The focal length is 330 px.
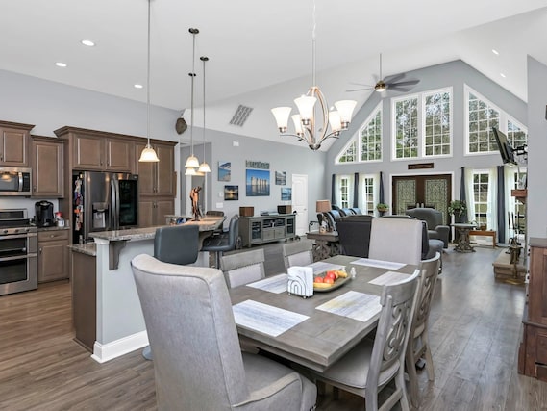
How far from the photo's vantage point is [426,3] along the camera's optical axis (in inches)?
121

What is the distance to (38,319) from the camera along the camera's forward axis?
3.54 metres

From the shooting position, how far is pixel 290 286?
2.02m

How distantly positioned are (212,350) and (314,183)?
34.5 feet

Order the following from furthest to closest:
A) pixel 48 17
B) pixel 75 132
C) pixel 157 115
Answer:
pixel 157 115, pixel 75 132, pixel 48 17

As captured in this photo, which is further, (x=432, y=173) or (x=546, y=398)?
(x=432, y=173)

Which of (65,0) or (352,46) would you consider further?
(352,46)

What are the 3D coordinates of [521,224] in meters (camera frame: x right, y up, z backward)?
(5.48, -0.43, -7.31)

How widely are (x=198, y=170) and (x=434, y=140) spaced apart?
801 cm

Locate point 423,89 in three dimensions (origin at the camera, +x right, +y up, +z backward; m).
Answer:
(4.54, 3.49, -9.96)

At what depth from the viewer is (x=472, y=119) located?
9.24 m

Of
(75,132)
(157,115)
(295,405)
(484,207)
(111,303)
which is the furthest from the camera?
(484,207)

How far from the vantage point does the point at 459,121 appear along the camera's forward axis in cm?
937

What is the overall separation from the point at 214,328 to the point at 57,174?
199 inches

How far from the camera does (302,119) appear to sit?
313cm

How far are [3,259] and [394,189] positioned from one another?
32.3 feet

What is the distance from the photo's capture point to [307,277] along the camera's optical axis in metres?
1.96

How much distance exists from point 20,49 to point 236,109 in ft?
14.6

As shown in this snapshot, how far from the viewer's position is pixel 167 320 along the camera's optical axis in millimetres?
1237

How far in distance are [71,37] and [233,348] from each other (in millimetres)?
4060

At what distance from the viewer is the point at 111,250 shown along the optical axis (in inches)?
106

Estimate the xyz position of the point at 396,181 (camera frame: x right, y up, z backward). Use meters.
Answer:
(3.95, 0.77, -10.55)

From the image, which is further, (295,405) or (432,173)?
(432,173)
